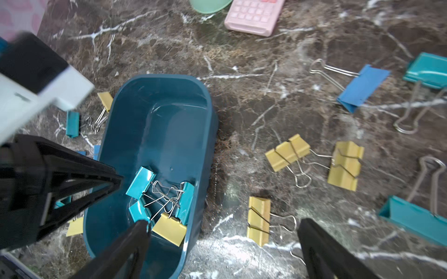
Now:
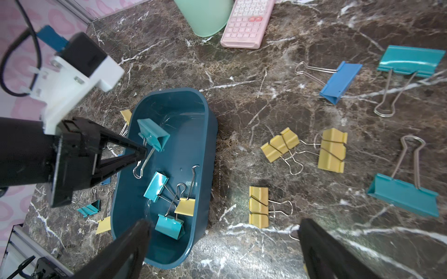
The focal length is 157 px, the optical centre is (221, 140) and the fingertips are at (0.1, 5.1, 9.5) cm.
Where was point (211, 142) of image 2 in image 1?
[211, 145]
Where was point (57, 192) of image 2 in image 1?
out of view
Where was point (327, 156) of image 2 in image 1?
[341, 172]
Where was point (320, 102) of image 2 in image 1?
[335, 109]
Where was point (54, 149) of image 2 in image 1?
out of view
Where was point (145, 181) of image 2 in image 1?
[128, 179]
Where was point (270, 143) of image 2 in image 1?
[276, 150]
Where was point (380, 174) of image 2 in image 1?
[395, 197]
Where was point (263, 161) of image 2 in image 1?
[267, 168]
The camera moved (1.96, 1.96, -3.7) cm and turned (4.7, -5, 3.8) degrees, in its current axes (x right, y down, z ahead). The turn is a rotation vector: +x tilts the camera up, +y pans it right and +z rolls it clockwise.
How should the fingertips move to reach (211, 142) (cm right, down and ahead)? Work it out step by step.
In image 1: (211, 145)
Lens distortion: small
With the camera's turn undone = (211, 145) rotated by (-4.7, 5, -3.8) degrees = (225, 158)
Shift in y = 158 − 142 = 16 px
Pixels from centre = 158 − 140 = 18 px
Depth = (focal length × move down − pixels from centre × move ahead) / shift = (157 × 1.96 − 18 × (-3.7)) / 16 = (307.72 − (-66.6)) / 16 = 374.32 / 16 = 23.4 cm
Right of the camera = (x − centre x) × depth / focal length = (211 − 221) × 23.4 / 157 = -1.5 cm
Down from the camera = (y − centre y) × depth / focal length = (142 − 140) × 23.4 / 157 = 0.3 cm
From the fingertips = (right, down, depth) − fingertips = (-1.5, 0.3, 23.4) − (0.1, 5.1, 9.5) = (-1.6, -4.8, 13.9) cm
Between the fingers? no
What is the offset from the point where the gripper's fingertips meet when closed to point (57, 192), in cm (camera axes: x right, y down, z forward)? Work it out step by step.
In image 1: out of view, so can't triangulate
Depth ≈ 13.5 cm
Right of the camera ≈ -14.2 cm
Down from the camera ≈ 4.2 cm
From the fingertips = (right, down, depth) − fingertips = (-14.2, 4.2, 13.5) − (0.1, 5.1, 9.5) = (-14.3, -0.9, 4.0) cm
Between the fingers? no
